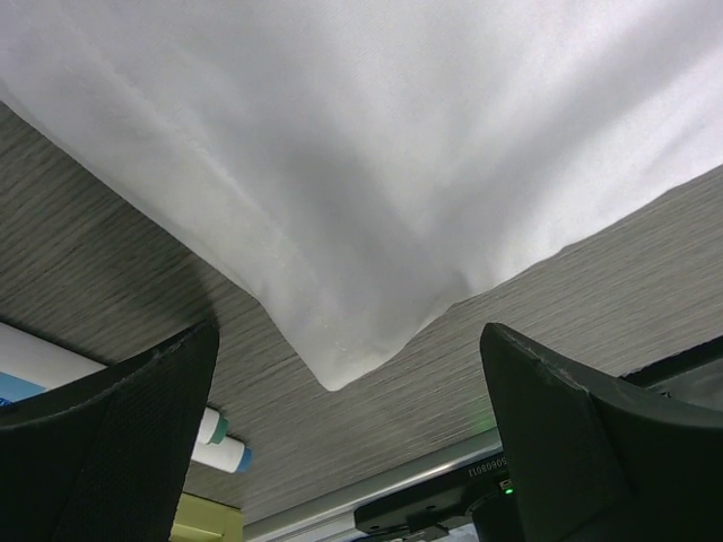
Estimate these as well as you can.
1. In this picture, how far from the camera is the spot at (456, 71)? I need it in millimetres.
103mm
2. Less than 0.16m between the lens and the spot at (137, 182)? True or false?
true
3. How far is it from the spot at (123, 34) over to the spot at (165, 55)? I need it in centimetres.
0.8cm
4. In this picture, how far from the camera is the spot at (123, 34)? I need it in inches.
3.5in
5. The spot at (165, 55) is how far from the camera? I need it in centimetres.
9.2cm
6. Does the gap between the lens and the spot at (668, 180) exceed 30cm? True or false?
false
